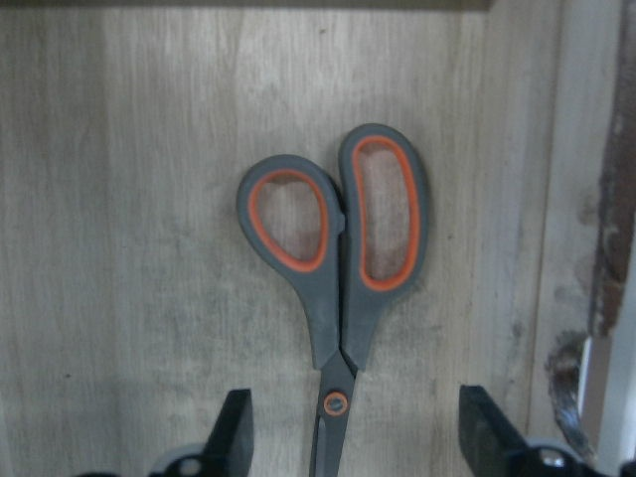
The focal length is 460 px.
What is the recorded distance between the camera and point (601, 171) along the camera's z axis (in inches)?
5.27

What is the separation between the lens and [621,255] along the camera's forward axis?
0.14 metres

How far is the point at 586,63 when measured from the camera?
0.14m

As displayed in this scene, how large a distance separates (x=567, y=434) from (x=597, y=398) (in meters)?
0.03

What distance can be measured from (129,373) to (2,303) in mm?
60

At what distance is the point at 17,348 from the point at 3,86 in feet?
0.35

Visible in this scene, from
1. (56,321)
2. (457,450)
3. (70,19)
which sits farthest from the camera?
(457,450)

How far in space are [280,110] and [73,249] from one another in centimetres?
10.3

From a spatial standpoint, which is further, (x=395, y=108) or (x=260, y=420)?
(x=260, y=420)

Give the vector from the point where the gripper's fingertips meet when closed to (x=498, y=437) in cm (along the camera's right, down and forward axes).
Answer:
(3.3, -0.7, -4.3)

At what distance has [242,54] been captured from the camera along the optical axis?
0.18 metres

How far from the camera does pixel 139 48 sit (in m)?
0.18

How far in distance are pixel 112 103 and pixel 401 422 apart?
0.614 feet

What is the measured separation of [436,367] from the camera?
0.21 m

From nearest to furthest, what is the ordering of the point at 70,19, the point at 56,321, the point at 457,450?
the point at 70,19 < the point at 56,321 < the point at 457,450

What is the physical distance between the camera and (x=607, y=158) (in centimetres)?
13.2

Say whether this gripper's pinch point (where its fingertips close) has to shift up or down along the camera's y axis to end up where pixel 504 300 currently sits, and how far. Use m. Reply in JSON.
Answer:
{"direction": "up", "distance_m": 0.034}

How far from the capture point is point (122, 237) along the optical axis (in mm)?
191

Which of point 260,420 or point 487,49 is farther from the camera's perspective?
point 260,420

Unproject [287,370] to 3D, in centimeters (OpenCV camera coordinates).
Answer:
(-1.4, 5.8, 20.7)

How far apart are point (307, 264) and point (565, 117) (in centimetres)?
10.6

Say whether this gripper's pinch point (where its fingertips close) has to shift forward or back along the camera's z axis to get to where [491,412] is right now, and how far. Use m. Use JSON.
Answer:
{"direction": "back", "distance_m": 0.030}

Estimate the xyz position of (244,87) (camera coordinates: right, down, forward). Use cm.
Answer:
(-3.0, -6.1, 18.4)

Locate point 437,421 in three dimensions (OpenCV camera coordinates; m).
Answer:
(0.056, 0.086, 0.217)

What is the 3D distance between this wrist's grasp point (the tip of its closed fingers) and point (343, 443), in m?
0.06

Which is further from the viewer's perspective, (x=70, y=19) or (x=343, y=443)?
(x=343, y=443)

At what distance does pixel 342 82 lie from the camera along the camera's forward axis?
186mm
